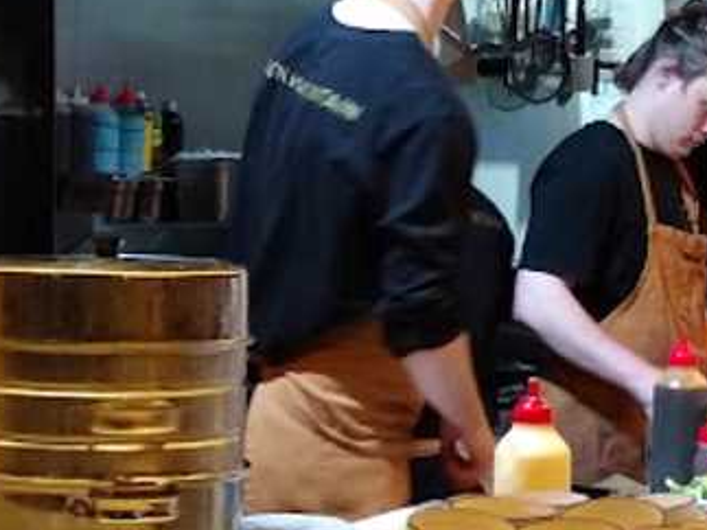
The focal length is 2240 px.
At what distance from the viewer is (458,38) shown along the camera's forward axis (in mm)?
7223

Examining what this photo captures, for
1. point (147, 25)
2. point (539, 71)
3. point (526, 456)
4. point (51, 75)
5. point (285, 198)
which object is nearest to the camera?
point (526, 456)

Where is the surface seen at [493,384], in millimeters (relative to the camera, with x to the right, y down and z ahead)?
(335, 285, 5357)

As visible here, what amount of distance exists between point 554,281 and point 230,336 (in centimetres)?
194

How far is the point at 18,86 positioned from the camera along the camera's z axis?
4.33m

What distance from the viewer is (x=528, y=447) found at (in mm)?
2515

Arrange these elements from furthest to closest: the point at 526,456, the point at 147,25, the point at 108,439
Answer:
the point at 147,25, the point at 526,456, the point at 108,439

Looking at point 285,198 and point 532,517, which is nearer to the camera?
point 532,517

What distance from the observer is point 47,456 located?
2103 mm

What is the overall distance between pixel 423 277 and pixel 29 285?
917 millimetres

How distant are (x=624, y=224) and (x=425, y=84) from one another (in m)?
1.26

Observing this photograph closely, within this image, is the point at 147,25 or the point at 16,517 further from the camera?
the point at 147,25

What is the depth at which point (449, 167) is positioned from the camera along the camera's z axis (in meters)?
2.95

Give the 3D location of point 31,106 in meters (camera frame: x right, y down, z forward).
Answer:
(-0.62, -0.31, 4.36)

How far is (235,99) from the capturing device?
603 cm

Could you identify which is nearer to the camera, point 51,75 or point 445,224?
point 445,224

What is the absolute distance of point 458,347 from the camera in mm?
3029

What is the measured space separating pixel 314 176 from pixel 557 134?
17.6 feet

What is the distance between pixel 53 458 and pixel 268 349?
3.41 ft

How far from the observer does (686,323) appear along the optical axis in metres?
4.26

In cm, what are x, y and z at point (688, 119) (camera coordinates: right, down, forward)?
(64, -28, 423)

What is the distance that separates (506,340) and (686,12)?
4.40 feet

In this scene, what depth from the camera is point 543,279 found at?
4.06 m
